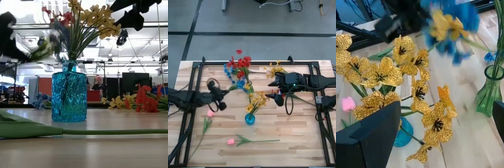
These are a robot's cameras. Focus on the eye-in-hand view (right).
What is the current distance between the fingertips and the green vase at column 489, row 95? Around 225 millimeters, I'd say.
